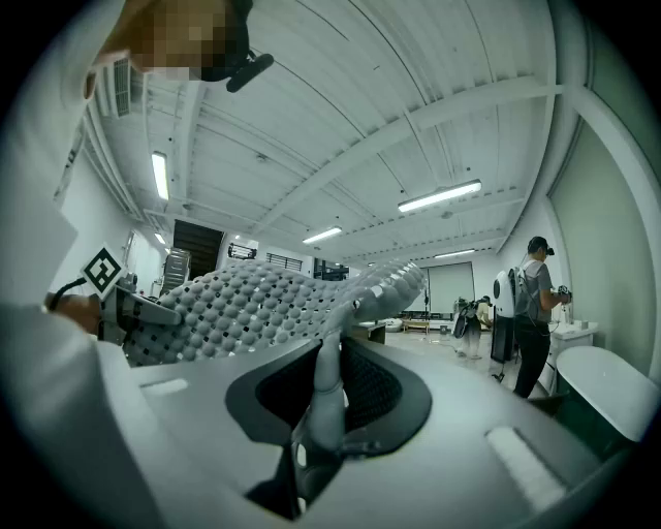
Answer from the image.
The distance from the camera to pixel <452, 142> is 143 cm.
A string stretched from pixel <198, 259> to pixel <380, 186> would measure 490 cm.
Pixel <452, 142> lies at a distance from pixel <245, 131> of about 255 cm.
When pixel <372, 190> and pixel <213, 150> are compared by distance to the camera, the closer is pixel <213, 150>.
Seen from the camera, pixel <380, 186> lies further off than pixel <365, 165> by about 54 cm.
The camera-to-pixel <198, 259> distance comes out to 357 cm.
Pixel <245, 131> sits 130 cm from the camera.
